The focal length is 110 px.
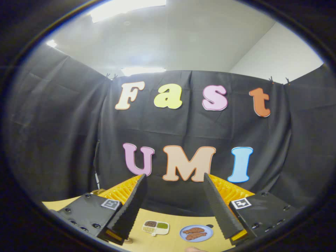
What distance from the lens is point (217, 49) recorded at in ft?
4.857

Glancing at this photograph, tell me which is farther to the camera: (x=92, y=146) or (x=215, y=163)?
(x=92, y=146)

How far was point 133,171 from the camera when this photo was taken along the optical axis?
854 millimetres

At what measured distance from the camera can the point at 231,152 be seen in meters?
0.646

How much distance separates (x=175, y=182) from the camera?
0.723m

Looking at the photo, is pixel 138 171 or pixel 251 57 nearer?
pixel 138 171

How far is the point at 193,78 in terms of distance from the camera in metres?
0.841

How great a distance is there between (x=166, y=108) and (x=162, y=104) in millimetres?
53

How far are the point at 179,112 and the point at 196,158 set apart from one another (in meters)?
0.382

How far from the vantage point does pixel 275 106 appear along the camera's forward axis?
57.1cm

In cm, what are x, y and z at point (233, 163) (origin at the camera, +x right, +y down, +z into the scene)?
(42.5, 27.8, 62.2)

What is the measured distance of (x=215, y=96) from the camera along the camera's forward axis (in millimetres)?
756

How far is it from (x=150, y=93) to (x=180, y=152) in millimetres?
583

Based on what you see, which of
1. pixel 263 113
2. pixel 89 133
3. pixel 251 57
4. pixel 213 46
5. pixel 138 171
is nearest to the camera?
pixel 263 113

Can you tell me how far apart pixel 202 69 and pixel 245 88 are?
6.356ft

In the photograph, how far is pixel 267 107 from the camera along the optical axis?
0.602m

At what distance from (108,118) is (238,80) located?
1225 millimetres

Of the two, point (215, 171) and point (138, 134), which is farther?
point (138, 134)

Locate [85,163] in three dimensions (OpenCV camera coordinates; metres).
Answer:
(-0.831, 0.414, 0.864)

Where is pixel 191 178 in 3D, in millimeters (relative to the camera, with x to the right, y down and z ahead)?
(152, 407, 686)

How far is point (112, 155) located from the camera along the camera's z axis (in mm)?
949

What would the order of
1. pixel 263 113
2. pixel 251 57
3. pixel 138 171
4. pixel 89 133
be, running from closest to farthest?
pixel 263 113, pixel 138 171, pixel 89 133, pixel 251 57

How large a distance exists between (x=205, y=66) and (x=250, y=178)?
2.502m
